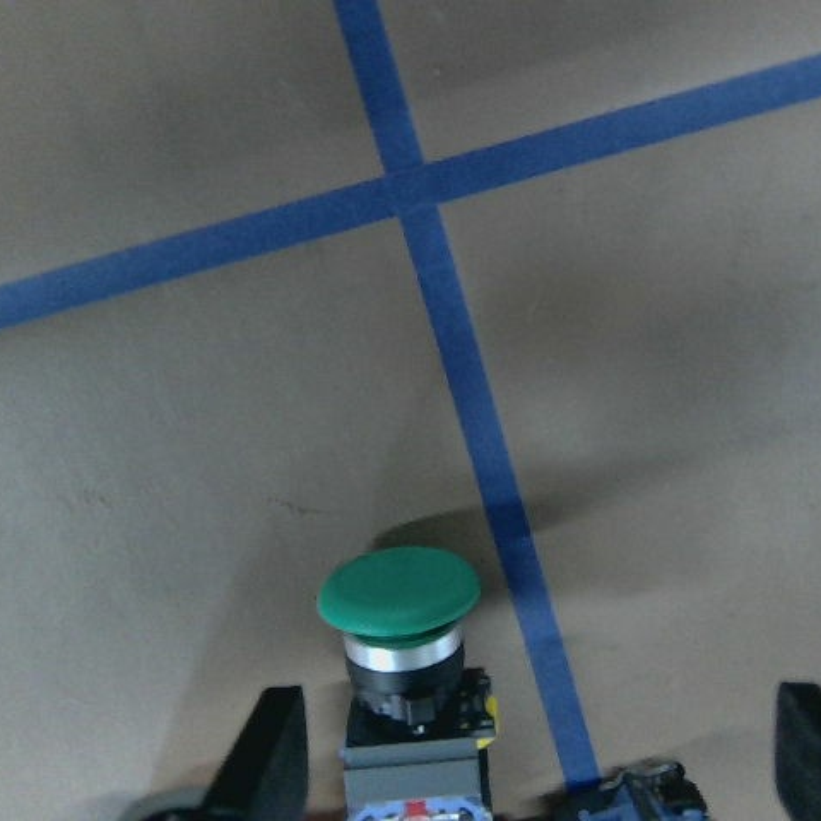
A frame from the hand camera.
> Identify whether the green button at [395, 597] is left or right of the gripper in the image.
left
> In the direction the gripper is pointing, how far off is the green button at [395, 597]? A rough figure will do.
Close to 1 inch.
